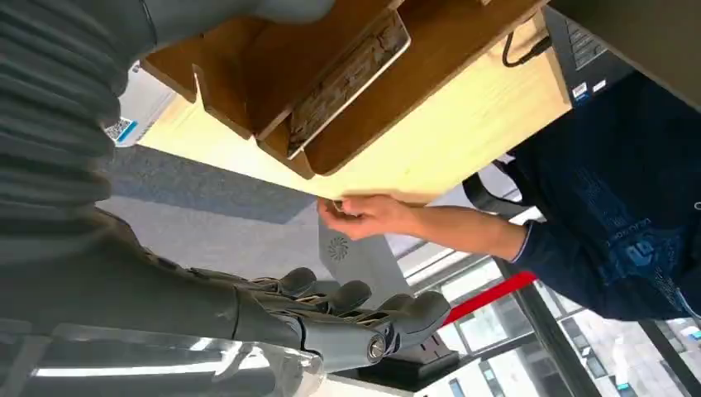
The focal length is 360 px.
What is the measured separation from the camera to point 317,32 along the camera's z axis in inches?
5.40

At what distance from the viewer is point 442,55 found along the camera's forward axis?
0.440 ft

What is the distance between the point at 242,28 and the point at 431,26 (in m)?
0.086

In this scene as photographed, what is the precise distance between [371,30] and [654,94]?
1.982 feet

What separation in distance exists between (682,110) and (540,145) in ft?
0.633

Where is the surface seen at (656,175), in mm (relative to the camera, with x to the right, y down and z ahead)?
(444, -37, 514)

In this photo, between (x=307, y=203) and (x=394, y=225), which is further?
(x=307, y=203)

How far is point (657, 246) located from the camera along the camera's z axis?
52.3 cm

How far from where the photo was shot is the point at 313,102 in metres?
0.127

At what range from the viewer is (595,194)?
574 millimetres

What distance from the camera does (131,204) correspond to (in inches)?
61.84

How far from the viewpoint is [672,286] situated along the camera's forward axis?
0.520 m

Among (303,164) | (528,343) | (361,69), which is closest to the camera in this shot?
(361,69)

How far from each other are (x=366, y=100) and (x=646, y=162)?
1.862ft

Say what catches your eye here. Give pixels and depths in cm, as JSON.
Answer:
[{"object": "card", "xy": [346, 78], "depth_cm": 11.6}]

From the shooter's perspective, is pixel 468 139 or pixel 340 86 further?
pixel 468 139

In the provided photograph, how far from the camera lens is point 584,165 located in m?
0.583

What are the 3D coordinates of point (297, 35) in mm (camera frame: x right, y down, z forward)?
(-22, -67, 145)
